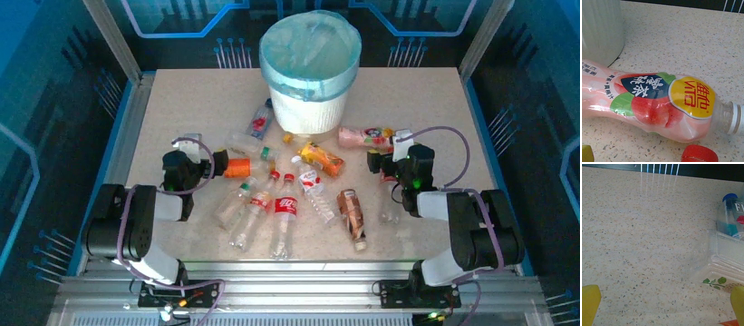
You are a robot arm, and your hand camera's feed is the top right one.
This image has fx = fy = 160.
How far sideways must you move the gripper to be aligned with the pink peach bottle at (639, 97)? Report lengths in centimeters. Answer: 2.6 cm left
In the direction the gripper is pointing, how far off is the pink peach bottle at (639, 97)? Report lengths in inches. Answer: 2.1 in
